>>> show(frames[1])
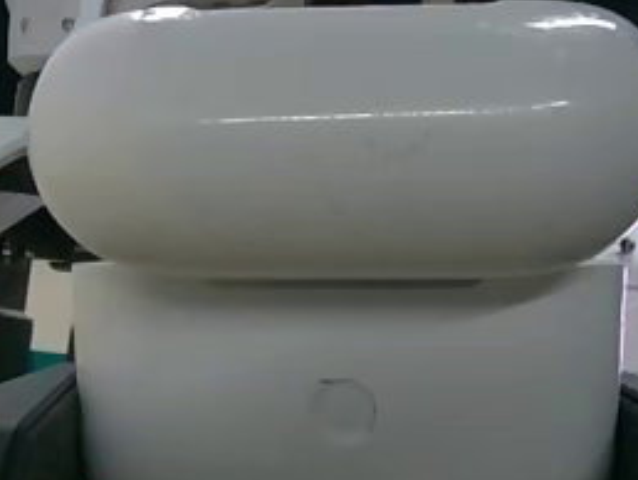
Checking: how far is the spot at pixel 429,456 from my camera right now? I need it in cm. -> 8.4 centimeters
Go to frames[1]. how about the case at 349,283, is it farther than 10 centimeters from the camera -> no
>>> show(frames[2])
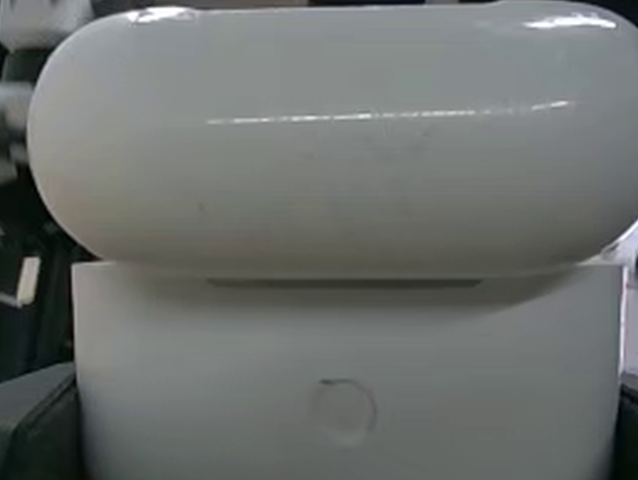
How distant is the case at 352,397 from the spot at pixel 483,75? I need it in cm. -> 2.9 centimeters
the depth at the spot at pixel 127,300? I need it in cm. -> 8.6 centimeters
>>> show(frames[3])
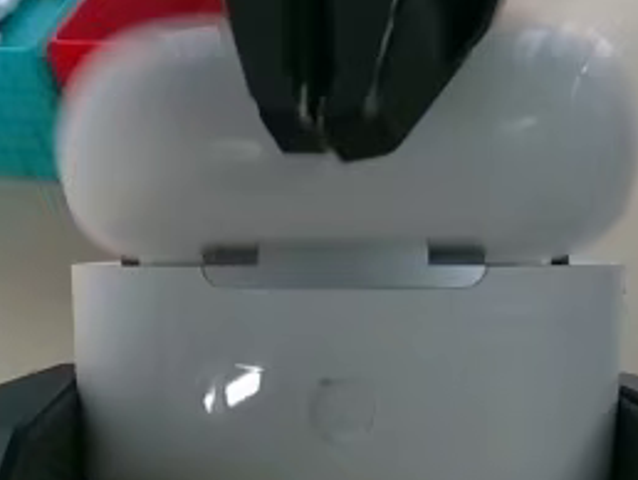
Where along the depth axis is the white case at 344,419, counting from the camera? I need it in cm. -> 8.4 centimeters
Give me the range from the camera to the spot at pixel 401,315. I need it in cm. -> 8.5 centimeters
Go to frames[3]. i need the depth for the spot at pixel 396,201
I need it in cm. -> 8.4 centimeters
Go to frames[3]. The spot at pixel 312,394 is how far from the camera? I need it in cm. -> 8.5 centimeters
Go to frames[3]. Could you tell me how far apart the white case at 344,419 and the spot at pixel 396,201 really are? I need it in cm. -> 1.9 centimeters
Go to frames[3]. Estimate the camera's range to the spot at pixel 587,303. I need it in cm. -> 8.7 centimeters
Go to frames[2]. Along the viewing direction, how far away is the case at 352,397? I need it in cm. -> 8.4 centimeters
